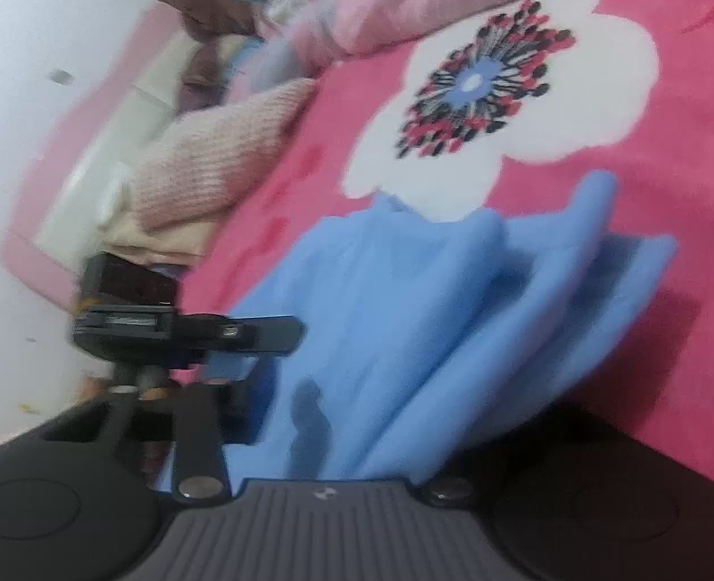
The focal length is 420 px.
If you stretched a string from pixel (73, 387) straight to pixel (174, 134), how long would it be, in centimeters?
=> ~102.9 centimeters
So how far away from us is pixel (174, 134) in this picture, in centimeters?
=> ~66.2 centimeters
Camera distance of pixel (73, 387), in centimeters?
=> ~118.2 centimeters
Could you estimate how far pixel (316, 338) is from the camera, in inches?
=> ~7.2 inches
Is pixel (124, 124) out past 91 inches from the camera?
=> No
